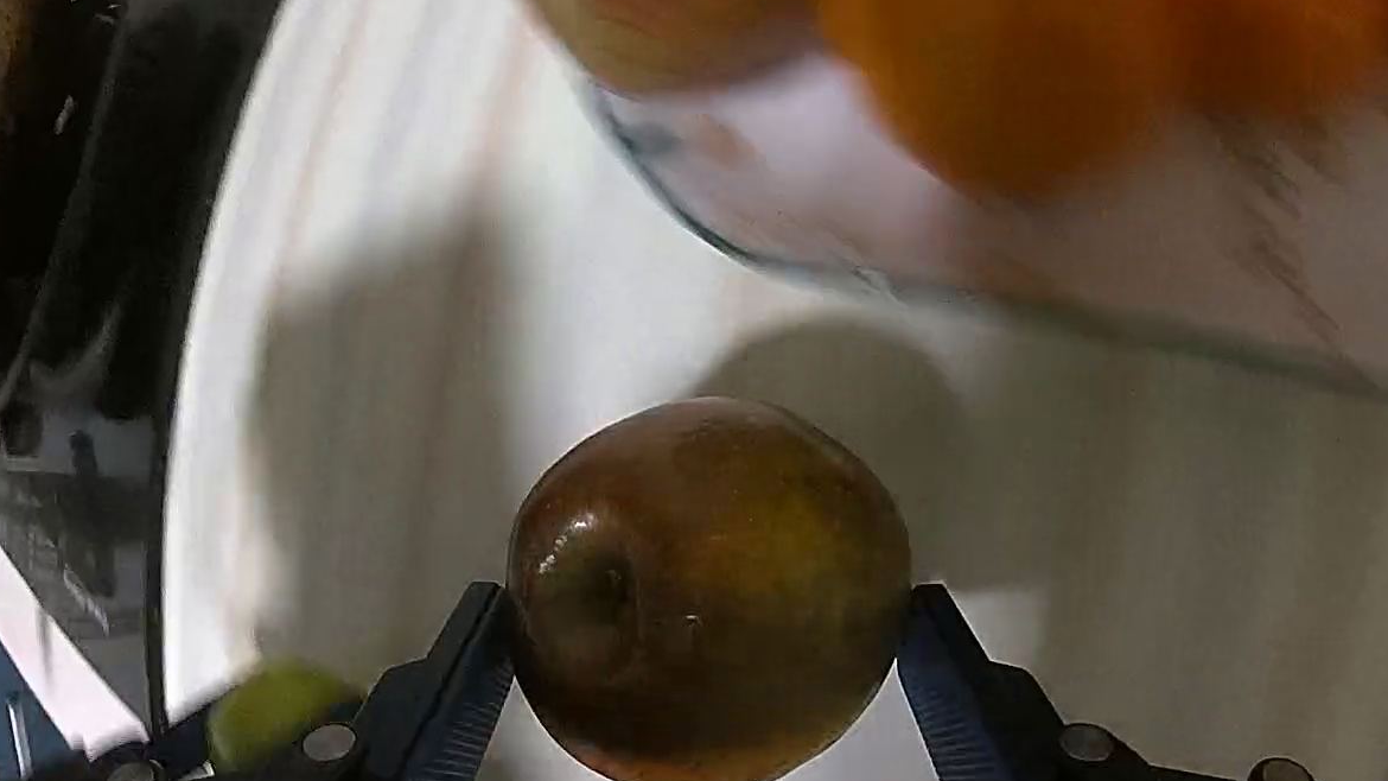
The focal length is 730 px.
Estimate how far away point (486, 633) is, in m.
0.099
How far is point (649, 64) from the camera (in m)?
0.120
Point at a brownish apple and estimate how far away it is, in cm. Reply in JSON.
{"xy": [706, 578], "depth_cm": 9.0}
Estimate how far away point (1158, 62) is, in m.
0.090
